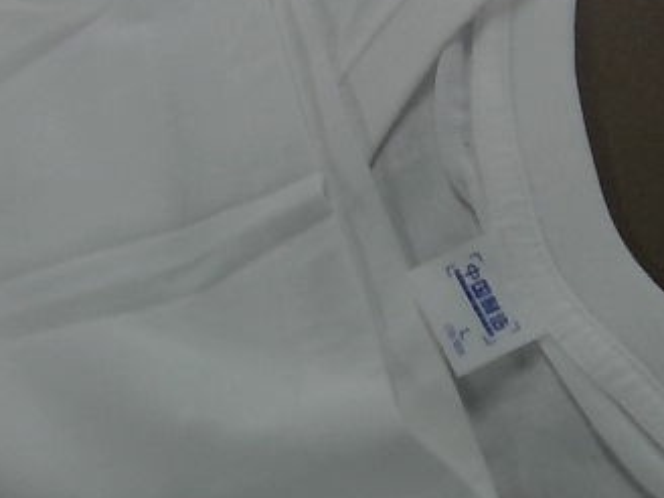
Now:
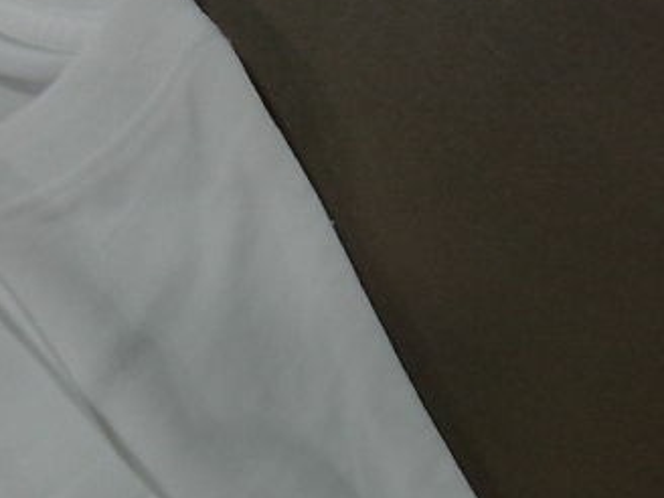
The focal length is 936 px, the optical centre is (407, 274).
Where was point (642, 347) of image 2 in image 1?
out of view
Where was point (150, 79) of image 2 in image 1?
out of view
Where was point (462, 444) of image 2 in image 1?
out of view
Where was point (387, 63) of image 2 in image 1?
out of view
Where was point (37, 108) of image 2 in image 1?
out of view
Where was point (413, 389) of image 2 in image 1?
out of view
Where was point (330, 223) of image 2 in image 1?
out of view
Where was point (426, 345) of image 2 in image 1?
out of view
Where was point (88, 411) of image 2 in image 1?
out of view
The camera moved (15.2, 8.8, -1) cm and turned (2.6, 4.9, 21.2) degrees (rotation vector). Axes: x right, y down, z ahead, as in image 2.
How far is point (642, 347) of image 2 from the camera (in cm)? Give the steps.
In image 1: out of view, so can't triangulate
Depth by eye: about 17.4 cm
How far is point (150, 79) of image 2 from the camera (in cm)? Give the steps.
In image 1: out of view, so can't triangulate
Depth by eye: about 21.1 cm
